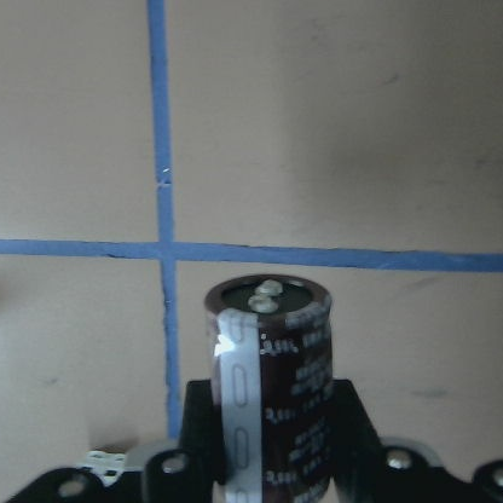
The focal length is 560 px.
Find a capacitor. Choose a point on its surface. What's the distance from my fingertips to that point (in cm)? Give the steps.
Where the fingertips would meet: at (267, 415), depth ≈ 16.0 cm
Capacitor: at (267, 321), depth ≈ 12.5 cm
Forward = object depth − fingertip depth = 12.5 − 16.0 = -3.5 cm
Right of the fingertips ≈ -0.3 cm
Down from the fingertips ≈ -3.4 cm
Distance = √(forward² + right² + down²) = √((-3.5)² + (-0.3)² + (-3.4)²) = 4.9 cm
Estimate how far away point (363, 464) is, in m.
0.116
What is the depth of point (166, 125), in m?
0.319
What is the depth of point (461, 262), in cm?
29.2
